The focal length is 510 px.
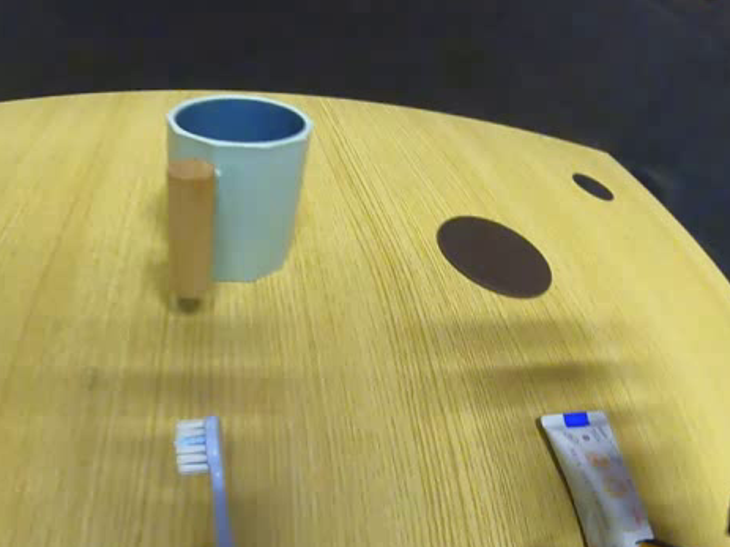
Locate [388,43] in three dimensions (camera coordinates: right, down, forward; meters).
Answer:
(0.048, -0.309, 0.546)

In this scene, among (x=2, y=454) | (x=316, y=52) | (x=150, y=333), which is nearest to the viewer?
(x=2, y=454)

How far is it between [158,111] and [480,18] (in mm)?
389

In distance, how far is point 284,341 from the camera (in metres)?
0.283

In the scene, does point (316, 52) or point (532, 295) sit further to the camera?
point (316, 52)

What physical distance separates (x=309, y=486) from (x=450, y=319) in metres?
0.163

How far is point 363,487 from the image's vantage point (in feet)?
0.731

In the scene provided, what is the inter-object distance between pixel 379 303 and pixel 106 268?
0.179 m

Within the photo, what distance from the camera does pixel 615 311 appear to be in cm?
40.1

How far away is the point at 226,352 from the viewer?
0.266 metres

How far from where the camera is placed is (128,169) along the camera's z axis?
392mm

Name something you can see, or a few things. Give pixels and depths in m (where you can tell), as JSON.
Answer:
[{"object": "wooden handle", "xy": [189, 227], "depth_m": 0.235}, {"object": "white toothbrush", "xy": [213, 459]}, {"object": "pale blue cup", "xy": [238, 188], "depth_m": 0.264}, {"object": "toothpaste", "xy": [595, 495], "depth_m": 0.234}]

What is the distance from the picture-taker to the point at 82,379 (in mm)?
226

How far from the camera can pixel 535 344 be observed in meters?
0.338

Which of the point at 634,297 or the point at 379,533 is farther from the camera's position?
the point at 634,297

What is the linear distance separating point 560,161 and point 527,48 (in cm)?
17.1

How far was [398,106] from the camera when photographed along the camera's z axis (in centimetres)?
62.4

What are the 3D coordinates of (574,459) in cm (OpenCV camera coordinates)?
(12.7, 10.9, 25.4)
